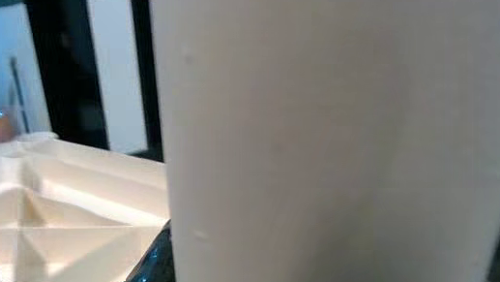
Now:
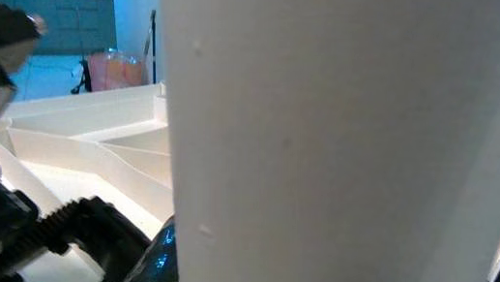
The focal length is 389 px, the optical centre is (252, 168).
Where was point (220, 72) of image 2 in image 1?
moved
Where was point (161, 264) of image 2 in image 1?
on the gripper
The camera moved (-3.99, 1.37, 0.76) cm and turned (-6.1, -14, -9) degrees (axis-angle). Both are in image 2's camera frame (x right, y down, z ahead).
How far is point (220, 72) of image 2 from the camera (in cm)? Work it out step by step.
Match in image 1: it moved, so can't triangulate
Estimated depth ≈ 4.4 cm
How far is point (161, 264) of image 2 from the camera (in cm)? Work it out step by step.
Match in image 1: it moves with the camera, so can't triangulate
Estimated depth ≈ 6.8 cm
